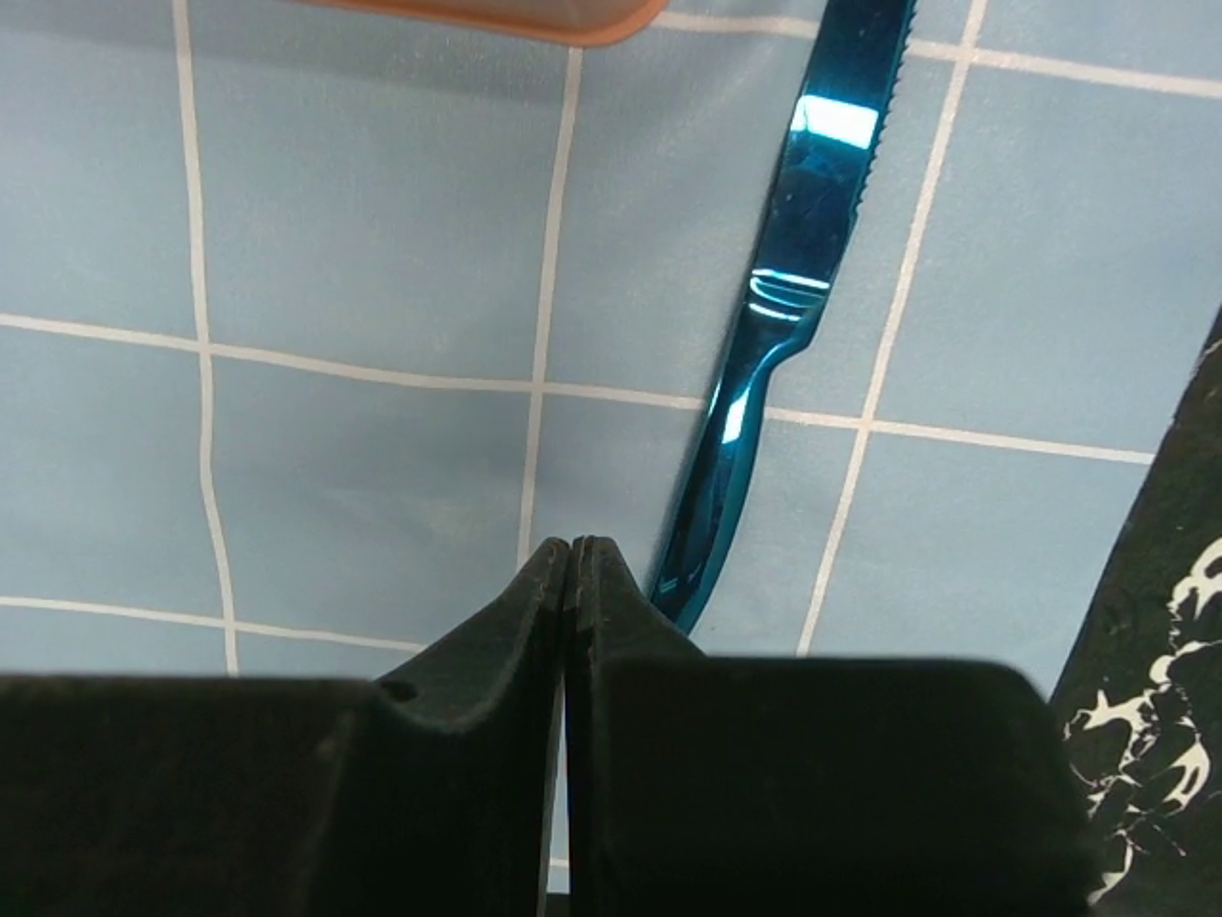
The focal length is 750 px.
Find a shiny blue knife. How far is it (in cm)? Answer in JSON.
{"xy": [863, 33], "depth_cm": 15.1}
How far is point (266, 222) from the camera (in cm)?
16.9
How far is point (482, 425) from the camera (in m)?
0.187
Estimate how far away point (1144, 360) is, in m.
0.179
